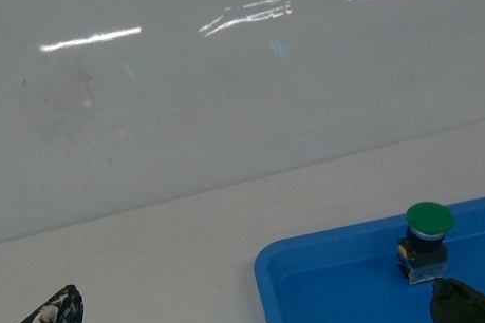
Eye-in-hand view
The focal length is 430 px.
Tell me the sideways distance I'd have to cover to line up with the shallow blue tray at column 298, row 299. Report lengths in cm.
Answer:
6.5 cm right
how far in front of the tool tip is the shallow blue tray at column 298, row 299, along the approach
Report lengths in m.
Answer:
About 0.225 m
